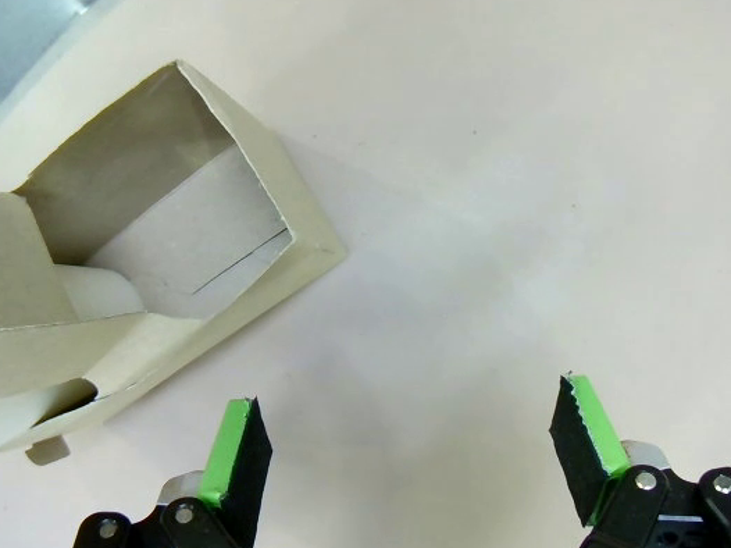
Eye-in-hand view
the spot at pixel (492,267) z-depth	23.6 centimetres
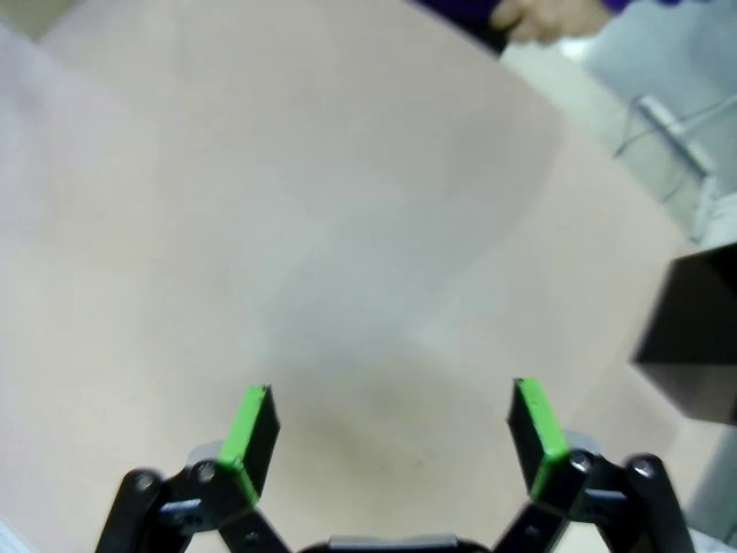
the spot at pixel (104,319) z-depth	26.8 centimetres
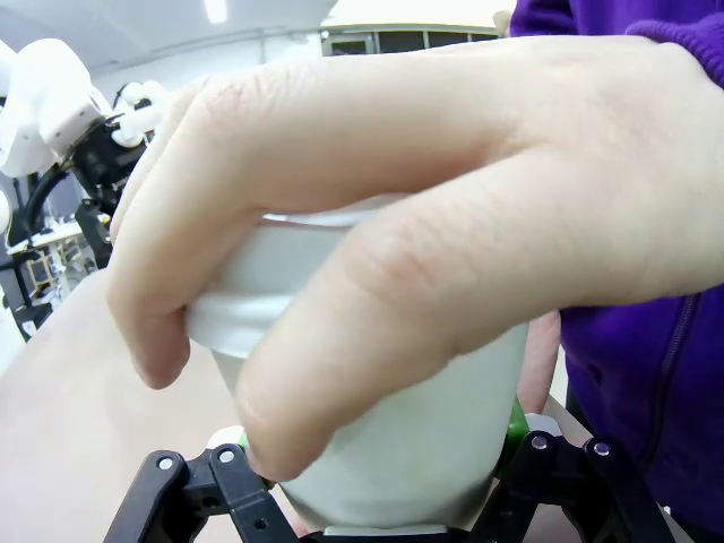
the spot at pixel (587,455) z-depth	8.6 centimetres
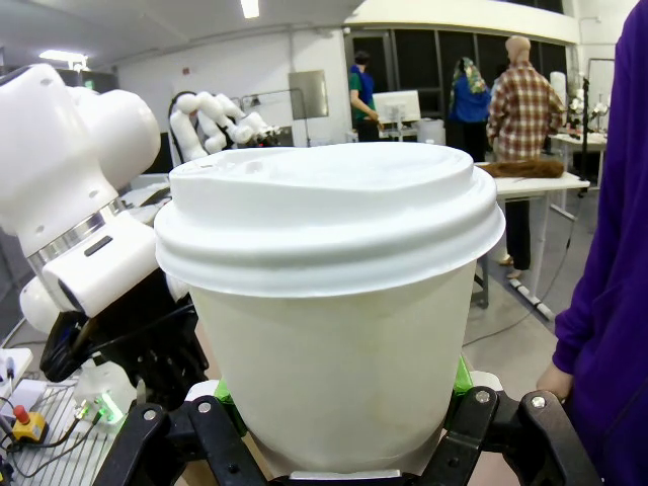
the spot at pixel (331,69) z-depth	565.8 centimetres
